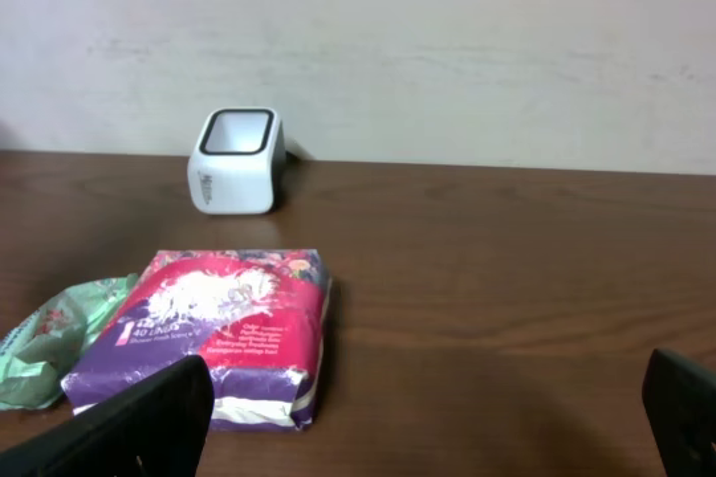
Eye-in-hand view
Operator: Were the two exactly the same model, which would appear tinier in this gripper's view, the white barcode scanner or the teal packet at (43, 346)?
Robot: the white barcode scanner
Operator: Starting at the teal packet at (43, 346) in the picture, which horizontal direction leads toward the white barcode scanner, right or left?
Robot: right
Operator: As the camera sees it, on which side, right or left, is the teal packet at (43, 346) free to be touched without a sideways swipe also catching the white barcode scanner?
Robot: left
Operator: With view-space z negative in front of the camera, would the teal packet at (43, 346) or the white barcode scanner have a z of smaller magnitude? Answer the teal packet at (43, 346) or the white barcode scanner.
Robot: the teal packet
